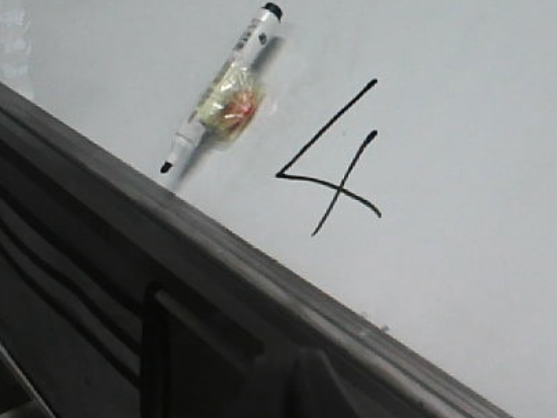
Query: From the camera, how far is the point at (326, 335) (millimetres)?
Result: 327 mm, roughly.
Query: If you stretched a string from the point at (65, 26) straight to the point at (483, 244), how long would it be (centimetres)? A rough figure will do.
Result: About 44 cm, straight-line.
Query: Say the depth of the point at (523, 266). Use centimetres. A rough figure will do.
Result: 30 cm.
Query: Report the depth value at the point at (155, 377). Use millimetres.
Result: It's 584 mm away.
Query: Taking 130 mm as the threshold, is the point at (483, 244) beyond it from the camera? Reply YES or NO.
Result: YES
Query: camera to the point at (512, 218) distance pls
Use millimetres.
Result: Close to 315 mm.
